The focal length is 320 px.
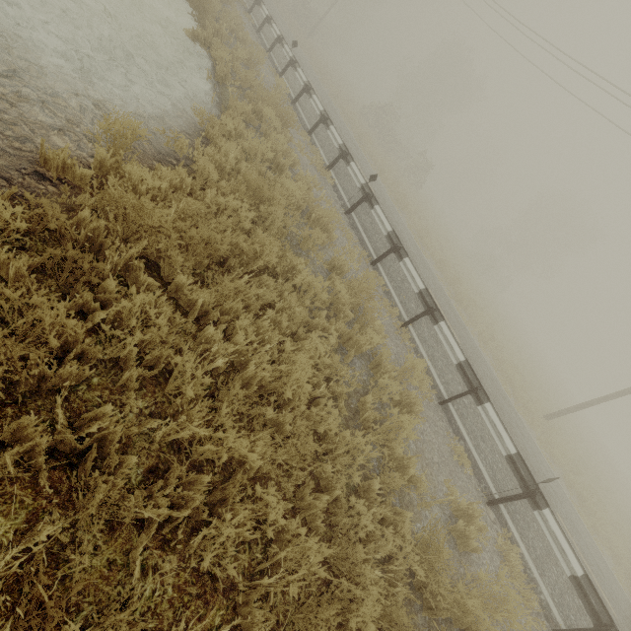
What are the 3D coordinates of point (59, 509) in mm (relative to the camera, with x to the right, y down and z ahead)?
(-1625, 1231, 2004)

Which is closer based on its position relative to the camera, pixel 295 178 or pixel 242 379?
pixel 242 379

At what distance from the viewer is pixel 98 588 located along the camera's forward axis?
195 centimetres

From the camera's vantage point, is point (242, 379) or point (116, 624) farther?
point (242, 379)

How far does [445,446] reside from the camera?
6230mm

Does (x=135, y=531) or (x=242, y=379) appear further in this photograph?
(x=242, y=379)

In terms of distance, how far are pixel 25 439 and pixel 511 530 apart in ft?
25.3

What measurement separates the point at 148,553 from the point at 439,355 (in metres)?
7.67

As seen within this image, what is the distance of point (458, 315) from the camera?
1406 cm

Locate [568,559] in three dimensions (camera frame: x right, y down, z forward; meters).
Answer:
(4.42, 4.26, 5.51)

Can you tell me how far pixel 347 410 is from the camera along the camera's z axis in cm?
463

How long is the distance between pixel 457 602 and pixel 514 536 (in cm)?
337

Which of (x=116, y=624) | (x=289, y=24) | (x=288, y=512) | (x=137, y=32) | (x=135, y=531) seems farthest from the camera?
(x=289, y=24)

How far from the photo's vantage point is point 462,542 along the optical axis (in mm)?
4680

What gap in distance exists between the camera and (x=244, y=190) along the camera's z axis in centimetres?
490

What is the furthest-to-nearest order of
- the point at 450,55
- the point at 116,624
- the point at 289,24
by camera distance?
1. the point at 450,55
2. the point at 289,24
3. the point at 116,624

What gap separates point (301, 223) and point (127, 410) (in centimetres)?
505

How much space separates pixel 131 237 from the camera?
3197 mm

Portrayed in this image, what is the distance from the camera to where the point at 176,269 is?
3.54 m

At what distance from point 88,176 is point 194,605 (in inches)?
158
